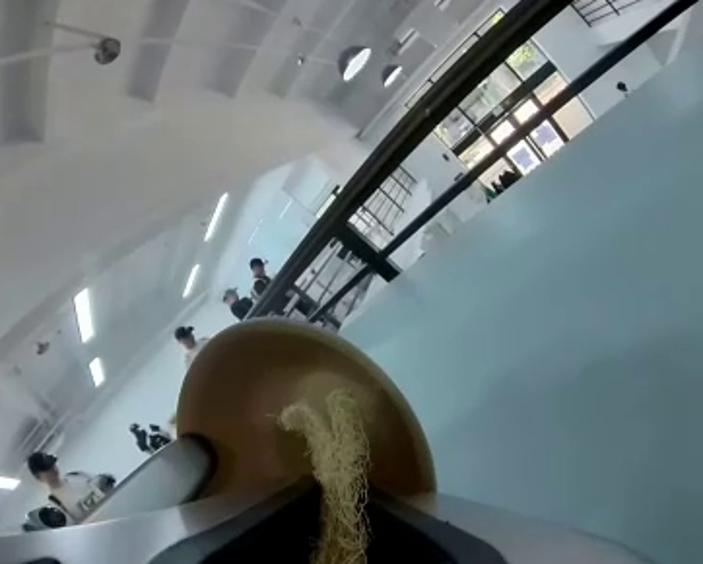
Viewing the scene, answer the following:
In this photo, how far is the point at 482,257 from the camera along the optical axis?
1.572 feet

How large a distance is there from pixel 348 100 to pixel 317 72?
1.160m

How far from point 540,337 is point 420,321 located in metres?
0.246

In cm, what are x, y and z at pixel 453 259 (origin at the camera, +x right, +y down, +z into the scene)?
(19.9, -4.7, 56.8)

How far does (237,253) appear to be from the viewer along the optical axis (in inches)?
245.03

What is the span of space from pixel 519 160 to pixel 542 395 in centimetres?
698.2

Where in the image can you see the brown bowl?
(265,397)

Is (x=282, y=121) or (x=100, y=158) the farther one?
(x=282, y=121)

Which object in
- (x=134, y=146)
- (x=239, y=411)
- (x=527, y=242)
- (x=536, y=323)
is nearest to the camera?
(x=239, y=411)

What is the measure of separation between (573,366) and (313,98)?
667.1 cm

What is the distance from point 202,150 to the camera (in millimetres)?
3492

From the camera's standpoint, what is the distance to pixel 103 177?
239.9 centimetres

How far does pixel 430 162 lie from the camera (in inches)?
272.09

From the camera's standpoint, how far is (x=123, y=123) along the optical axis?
2.570m

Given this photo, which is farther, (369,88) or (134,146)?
(369,88)

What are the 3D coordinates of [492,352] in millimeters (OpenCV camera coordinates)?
(154, 73, 297)

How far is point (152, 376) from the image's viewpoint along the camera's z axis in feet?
15.939

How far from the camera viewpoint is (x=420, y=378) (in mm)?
369
